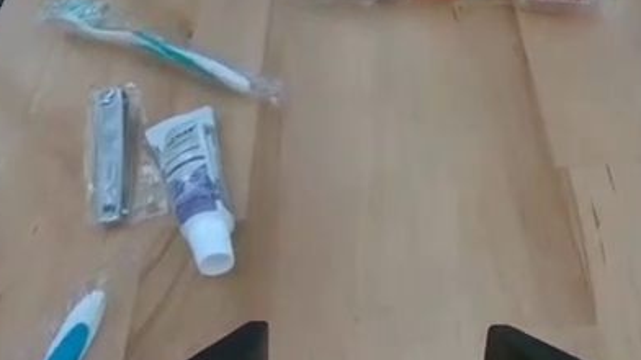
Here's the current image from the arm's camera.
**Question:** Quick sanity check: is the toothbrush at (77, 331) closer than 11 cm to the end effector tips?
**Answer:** nope

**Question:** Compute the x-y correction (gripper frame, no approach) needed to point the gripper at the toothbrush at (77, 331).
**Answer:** 11.6 cm to the left; 5.0 cm down

